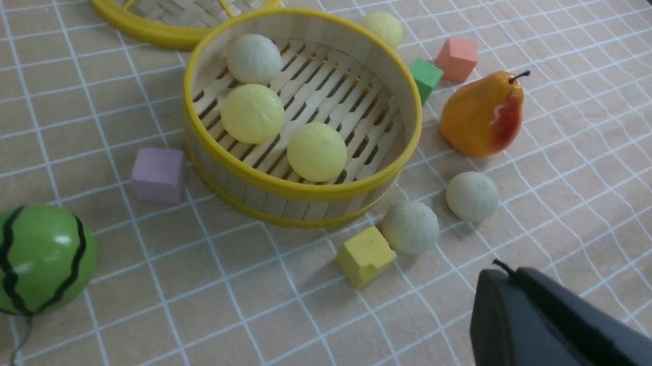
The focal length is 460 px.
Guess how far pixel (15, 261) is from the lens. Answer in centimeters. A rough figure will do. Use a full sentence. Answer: Seen from the camera, pixel (15, 261) lies at a depth of 28cm.
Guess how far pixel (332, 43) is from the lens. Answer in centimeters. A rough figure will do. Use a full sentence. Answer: Seen from the camera, pixel (332, 43) lies at a depth of 50cm.
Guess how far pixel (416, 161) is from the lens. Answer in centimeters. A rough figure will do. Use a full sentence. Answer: Seen from the camera, pixel (416, 161) lies at a depth of 49cm.
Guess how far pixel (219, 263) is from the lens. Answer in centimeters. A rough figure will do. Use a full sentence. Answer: Seen from the camera, pixel (219, 263) lies at a depth of 38cm.
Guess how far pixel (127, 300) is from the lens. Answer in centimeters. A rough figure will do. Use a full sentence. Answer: Seen from the camera, pixel (127, 300) lies at a depth of 35cm.
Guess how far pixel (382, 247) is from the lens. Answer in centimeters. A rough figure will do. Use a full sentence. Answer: Seen from the camera, pixel (382, 247) lies at a depth of 38cm.
